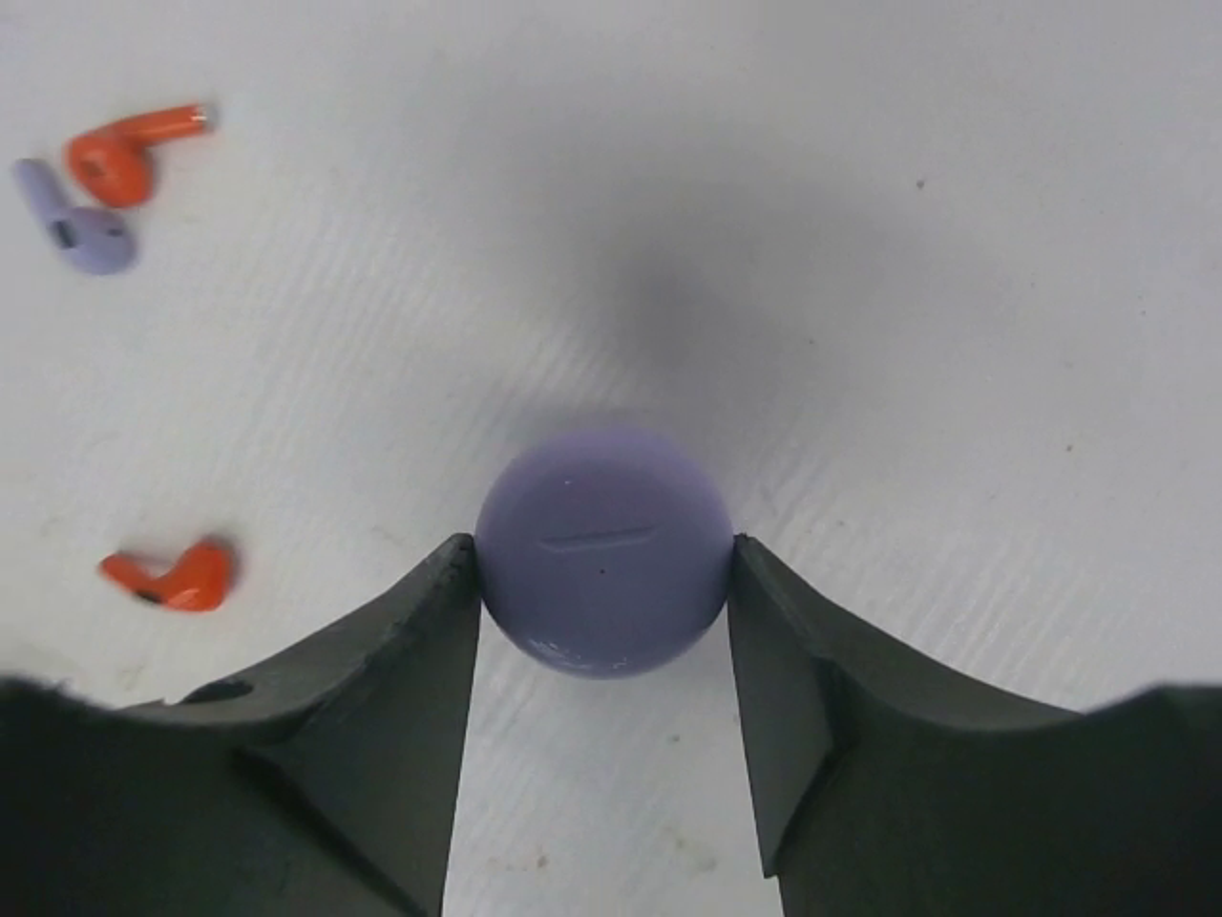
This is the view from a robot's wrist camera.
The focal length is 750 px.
Q: Compare the purple earbud at <90, 237> with the purple puck: which one is closer to the camera?
A: The purple puck
Q: From this photo, how wide is the purple puck? (in centimetres) Roughly is fine.
A: 5 centimeters
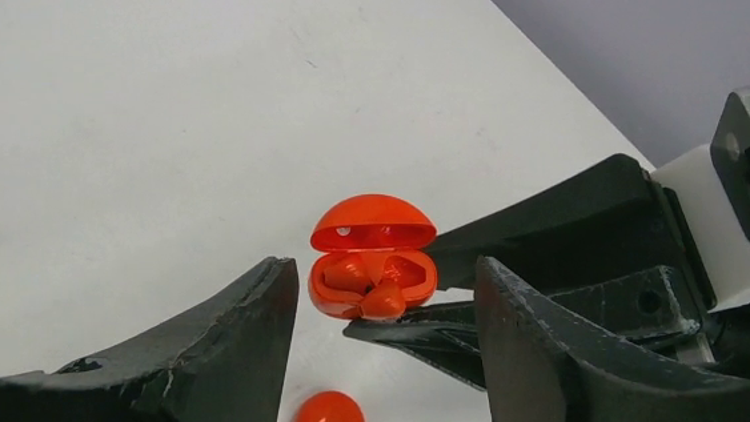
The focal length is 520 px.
Q: From this photo, how wide is the round red charging case? (in centimetres) Roughly is fine.
A: 4 centimeters
